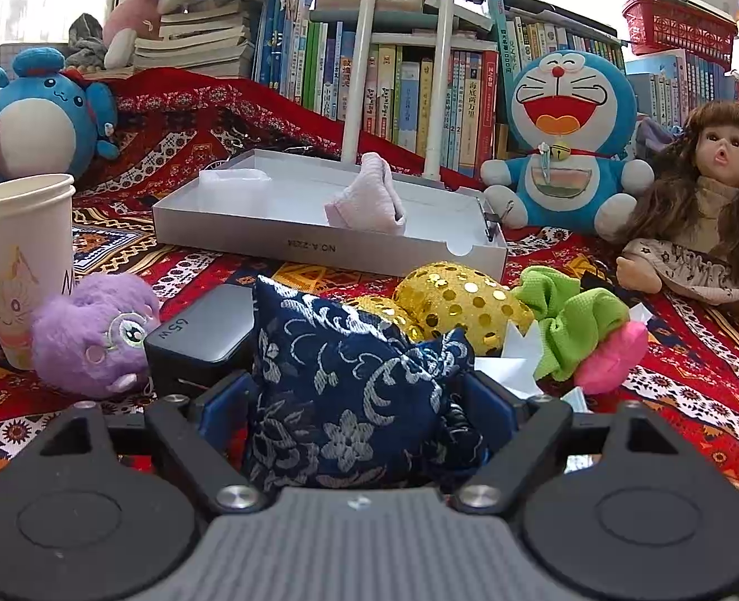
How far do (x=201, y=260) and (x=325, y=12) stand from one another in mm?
428

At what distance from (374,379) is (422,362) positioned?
0.064 ft

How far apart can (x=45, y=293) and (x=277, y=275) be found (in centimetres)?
16.9

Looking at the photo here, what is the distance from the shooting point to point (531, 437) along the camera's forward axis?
7.7cm

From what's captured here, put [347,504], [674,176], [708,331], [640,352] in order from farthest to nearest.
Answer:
1. [674,176]
2. [708,331]
3. [640,352]
4. [347,504]

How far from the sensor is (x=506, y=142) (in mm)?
525

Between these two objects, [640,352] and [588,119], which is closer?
[640,352]

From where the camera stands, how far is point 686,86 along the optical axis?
44.9 cm

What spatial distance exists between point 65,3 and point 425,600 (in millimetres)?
945

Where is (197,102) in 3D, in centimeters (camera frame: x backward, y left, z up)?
(-49.7, 23.9, 27.3)

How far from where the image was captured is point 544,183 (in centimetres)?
44.5

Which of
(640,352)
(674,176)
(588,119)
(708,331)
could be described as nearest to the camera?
(640,352)

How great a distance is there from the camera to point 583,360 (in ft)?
0.596

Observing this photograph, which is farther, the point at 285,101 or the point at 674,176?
the point at 285,101

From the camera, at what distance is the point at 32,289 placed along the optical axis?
0.524 feet

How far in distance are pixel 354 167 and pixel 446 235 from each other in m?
0.177

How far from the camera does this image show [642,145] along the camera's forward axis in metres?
0.477

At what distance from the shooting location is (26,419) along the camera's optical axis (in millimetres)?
140

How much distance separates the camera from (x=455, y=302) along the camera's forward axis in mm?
184

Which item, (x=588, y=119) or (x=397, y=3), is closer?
(x=588, y=119)

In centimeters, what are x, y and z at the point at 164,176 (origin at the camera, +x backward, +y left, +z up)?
(-54.3, 30.3, 17.9)

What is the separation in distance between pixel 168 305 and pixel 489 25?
55.0cm

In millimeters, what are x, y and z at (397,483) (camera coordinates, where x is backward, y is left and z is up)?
(-116, -9, -55)
